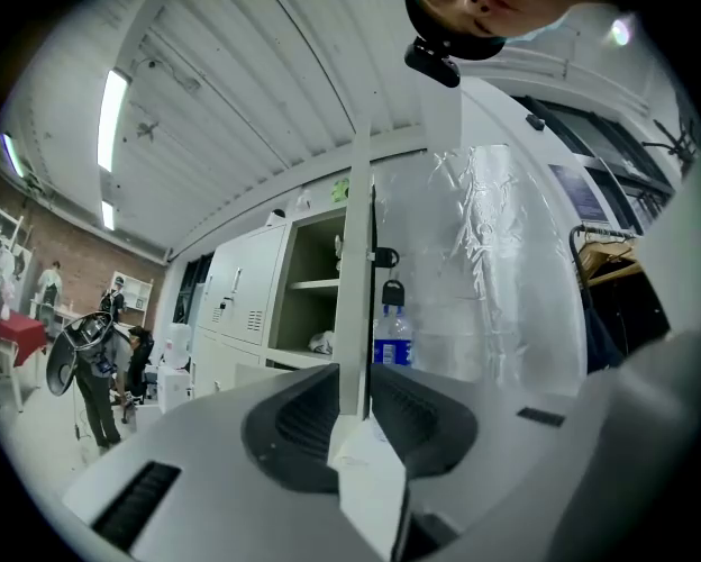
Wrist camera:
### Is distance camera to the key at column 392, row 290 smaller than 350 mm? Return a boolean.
true

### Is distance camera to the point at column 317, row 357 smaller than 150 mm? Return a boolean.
false

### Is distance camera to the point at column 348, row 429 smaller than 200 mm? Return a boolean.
false

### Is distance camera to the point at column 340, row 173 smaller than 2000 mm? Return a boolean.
true

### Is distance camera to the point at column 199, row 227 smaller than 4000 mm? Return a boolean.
true

